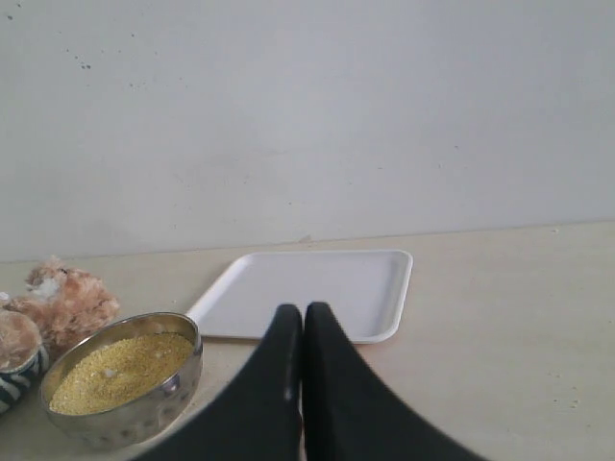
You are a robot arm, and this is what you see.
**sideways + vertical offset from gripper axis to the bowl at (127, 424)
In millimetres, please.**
It's 138 mm left and 219 mm down in the gripper's frame.

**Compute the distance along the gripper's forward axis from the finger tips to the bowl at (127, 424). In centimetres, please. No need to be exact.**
Roughly 19 cm.

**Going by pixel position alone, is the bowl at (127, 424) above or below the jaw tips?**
The bowl at (127, 424) appears below the jaw tips in the frame.

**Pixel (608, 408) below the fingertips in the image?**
Yes.

